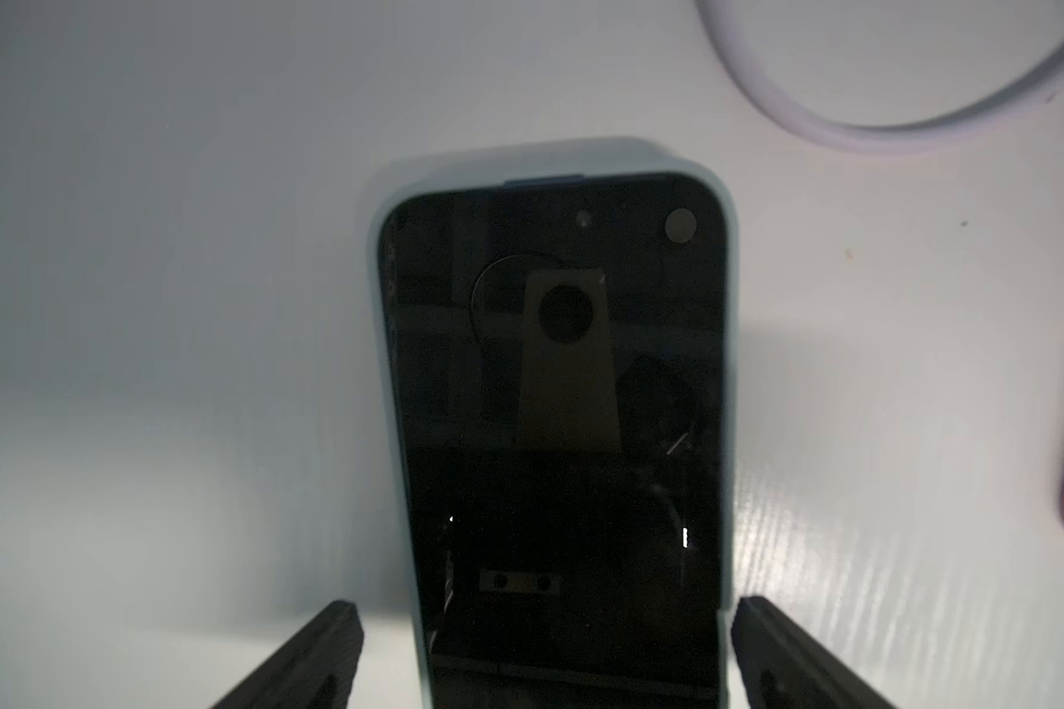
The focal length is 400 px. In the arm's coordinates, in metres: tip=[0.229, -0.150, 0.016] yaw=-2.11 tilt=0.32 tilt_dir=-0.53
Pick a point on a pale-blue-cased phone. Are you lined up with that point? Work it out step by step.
Pale-blue-cased phone: at (558, 491)
Spot straight below the gripper: (550, 594)
Error right in the image ~ 0.002 m
Error up in the image ~ 0.027 m
Image right, in the arm's axes = (cos(yaw), sin(yaw)) = (cos(-2.11), sin(-2.11)) = (-0.513, -0.858)
Image up, in the arm's axes = (-sin(yaw), cos(yaw)) = (0.858, -0.513)
Move = error right * image right + error up * image up = 0.002 * (-0.513, -0.858) + 0.027 * (0.858, -0.513) = (0.022, -0.016) m
Target = tip + move = (0.229, -0.150) + (0.022, -0.016) = (0.251, -0.166) m
Distance to move = sqrt(0.022**2 + (-0.016)**2) = 0.027 m
Lined up (within 0.02 m)? 0.027 >= 0.02, so no
